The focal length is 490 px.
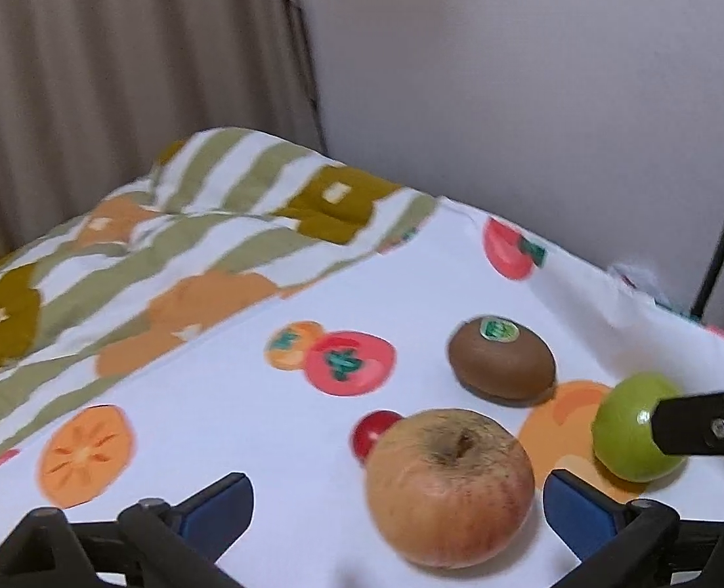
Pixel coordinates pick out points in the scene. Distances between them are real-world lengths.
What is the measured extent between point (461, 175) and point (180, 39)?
0.836m

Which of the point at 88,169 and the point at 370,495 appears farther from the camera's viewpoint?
the point at 88,169

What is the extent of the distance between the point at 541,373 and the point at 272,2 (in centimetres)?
129.4

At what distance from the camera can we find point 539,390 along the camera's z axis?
0.262m

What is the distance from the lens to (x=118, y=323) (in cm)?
70.2

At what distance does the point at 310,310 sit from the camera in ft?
1.214

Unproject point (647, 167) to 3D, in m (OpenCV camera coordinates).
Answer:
(0.438, -0.214, 0.658)

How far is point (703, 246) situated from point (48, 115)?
1.433 meters

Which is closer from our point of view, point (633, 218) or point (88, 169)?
point (633, 218)

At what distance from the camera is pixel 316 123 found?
1431 millimetres

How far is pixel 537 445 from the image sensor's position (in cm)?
24.7

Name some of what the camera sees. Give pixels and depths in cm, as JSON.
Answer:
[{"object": "brown kiwi", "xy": [503, 360], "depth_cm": 26.1}, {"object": "fruit-print cloth", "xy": [276, 567], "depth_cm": 21.1}, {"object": "striped flowered quilt", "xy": [80, 279], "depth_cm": 74.7}, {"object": "blotchy reddish apple", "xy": [450, 489], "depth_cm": 17.0}]

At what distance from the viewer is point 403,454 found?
0.615 ft

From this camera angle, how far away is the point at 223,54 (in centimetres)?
123.0

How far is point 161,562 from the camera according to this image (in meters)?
0.071

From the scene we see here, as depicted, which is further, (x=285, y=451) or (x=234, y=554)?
(x=285, y=451)

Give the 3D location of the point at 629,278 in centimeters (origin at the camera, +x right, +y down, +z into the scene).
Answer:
(44.7, -3.8, 73.9)

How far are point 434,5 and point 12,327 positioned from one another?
0.999 m
